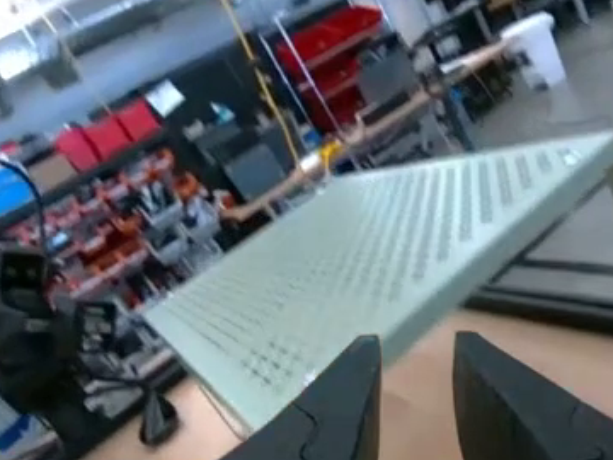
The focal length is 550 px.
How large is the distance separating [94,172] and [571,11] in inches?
236.82

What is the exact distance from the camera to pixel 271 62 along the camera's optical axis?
465.0 centimetres

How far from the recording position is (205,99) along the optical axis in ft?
14.163

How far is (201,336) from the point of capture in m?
0.344

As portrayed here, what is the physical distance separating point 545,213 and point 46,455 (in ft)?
2.317

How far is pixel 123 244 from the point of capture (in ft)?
7.550

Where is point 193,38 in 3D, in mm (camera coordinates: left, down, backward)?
(877, -1503, -4529)

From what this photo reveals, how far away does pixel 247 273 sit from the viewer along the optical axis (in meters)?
0.419

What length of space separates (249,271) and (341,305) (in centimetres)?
16.7

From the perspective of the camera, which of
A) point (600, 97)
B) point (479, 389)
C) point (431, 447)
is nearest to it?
point (479, 389)

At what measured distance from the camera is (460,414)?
0.309 feet

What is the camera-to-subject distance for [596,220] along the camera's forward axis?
7.408 feet

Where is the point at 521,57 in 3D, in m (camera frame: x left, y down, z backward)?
(-1.772, -1.417, -4.453)

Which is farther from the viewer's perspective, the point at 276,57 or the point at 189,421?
the point at 276,57

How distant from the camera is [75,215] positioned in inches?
86.46

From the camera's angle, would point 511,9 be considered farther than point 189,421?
Yes

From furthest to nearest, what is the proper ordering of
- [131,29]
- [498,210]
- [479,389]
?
[131,29] → [498,210] → [479,389]

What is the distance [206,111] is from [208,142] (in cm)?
188.8

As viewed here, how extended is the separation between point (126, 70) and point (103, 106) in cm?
32.7

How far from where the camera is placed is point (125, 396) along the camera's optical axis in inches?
28.91

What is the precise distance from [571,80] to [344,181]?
4.635m

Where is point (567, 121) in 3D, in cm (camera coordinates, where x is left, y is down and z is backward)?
(-176.2, -72.9, -360.3)

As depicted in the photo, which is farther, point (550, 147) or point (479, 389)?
point (550, 147)
